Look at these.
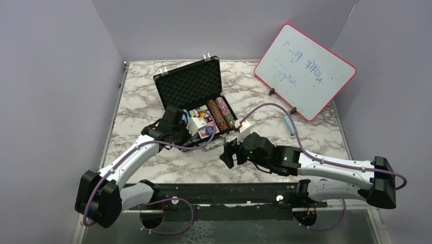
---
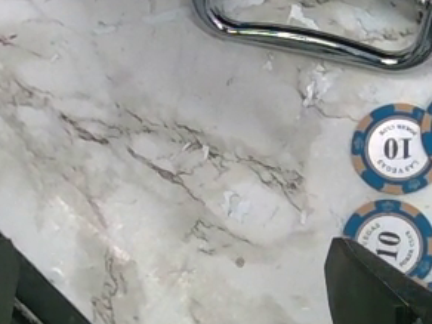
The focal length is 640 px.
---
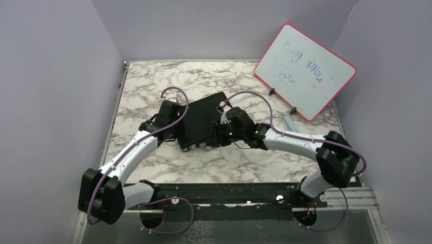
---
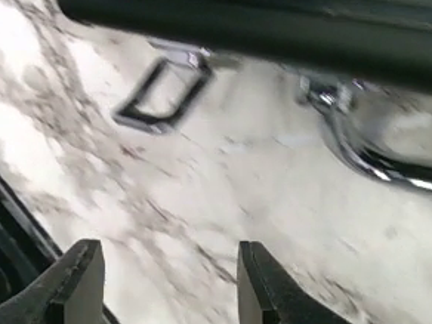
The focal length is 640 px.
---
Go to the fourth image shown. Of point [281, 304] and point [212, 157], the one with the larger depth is point [212, 157].
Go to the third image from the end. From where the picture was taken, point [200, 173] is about 303 millimetres away.
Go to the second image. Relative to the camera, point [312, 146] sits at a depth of 293 millimetres.
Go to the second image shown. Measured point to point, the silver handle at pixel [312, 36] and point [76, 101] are 121 millimetres apart.
